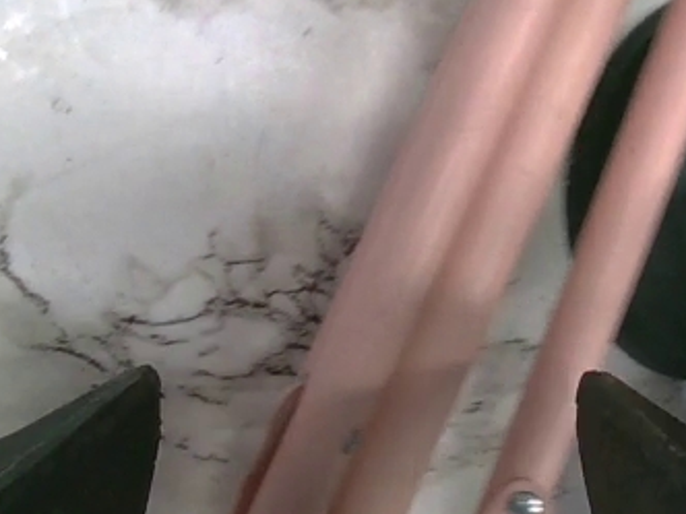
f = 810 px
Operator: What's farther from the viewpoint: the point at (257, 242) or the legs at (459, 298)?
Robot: the point at (257, 242)
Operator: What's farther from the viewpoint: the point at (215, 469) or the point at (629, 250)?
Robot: the point at (215, 469)
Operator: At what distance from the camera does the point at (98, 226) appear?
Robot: 17.0cm
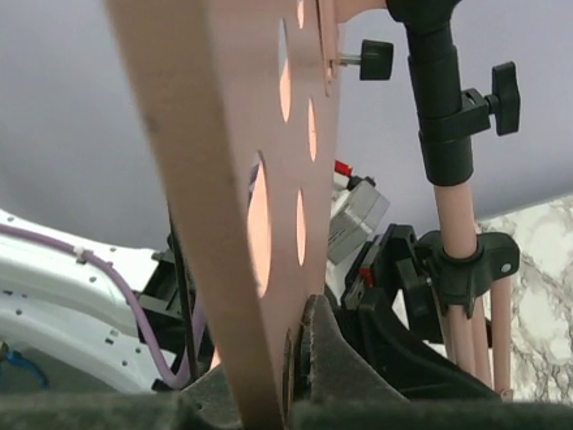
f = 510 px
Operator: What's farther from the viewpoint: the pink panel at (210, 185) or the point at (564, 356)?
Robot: the point at (564, 356)
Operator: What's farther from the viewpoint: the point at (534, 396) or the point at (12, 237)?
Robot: the point at (534, 396)
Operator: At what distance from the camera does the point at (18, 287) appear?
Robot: 45.4cm
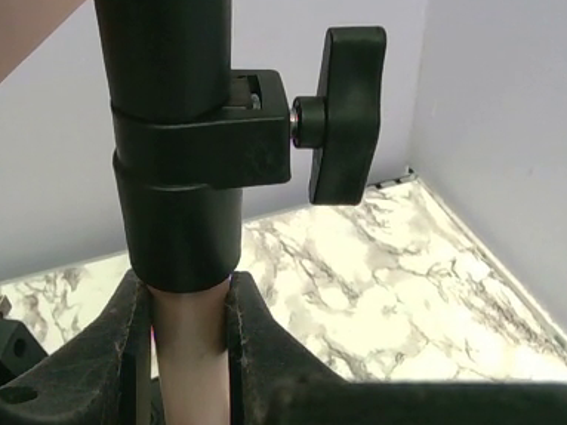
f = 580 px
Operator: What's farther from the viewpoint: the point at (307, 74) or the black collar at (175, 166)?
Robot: the point at (307, 74)
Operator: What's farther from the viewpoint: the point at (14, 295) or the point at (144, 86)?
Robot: the point at (14, 295)
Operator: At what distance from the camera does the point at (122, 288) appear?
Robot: 12.4cm
